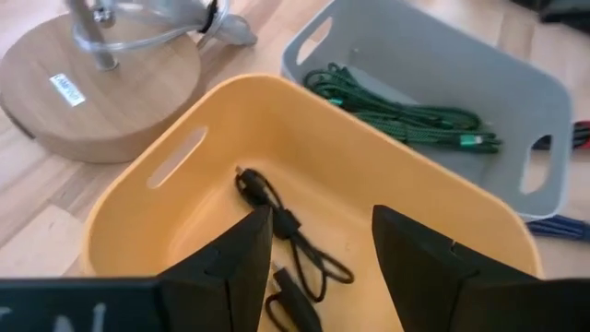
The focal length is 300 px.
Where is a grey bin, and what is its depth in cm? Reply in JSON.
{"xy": [412, 58], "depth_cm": 27.3}
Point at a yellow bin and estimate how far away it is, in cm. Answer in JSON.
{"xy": [261, 125], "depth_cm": 21.1}
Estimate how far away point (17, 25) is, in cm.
27.5
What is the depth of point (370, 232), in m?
0.226
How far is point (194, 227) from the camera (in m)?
0.207
